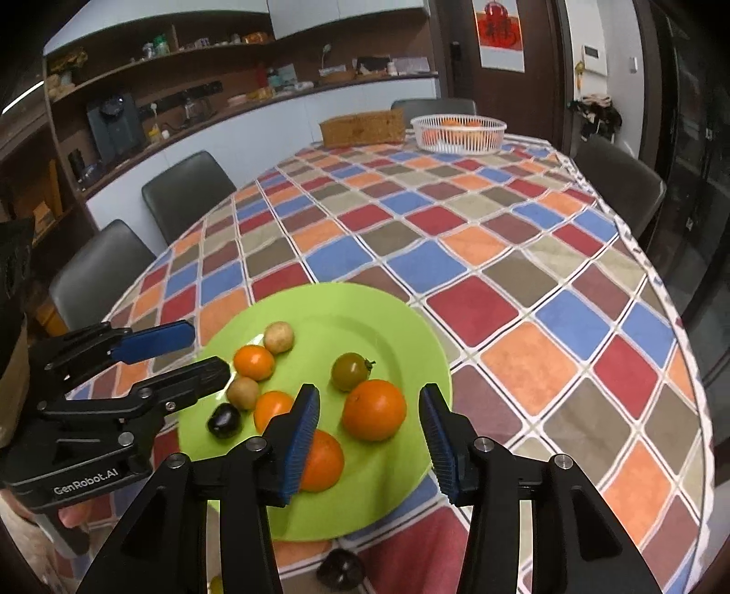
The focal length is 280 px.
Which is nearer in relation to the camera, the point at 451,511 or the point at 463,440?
the point at 463,440

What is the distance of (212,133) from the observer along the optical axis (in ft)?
3.109

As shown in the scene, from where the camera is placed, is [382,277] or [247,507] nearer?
[247,507]

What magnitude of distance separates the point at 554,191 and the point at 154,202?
46.83 inches

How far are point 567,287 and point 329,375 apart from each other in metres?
0.256

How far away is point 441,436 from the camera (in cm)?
8.2

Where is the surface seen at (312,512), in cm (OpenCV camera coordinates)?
(-3.4, 11.7, 13.5)

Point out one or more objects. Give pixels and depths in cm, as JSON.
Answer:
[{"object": "greenish tomato", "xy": [350, 371], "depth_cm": 19.1}, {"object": "small orange", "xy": [254, 362], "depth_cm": 20.5}, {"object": "dark plum-like fruit", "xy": [224, 421], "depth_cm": 17.5}, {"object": "bigger orange", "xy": [374, 410], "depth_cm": 15.7}]

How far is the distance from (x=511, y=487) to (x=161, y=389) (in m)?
0.137

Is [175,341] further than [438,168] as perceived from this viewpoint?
No

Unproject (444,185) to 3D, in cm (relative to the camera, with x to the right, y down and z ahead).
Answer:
(13.2, -22.7, 44.8)

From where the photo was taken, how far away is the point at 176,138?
0.787 m

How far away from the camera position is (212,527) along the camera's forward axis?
5.42 inches

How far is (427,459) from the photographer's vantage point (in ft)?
0.484

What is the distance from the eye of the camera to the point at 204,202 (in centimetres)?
91.0

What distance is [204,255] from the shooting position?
1.369ft

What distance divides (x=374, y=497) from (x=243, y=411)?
0.124 meters

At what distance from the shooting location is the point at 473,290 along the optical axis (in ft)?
0.862
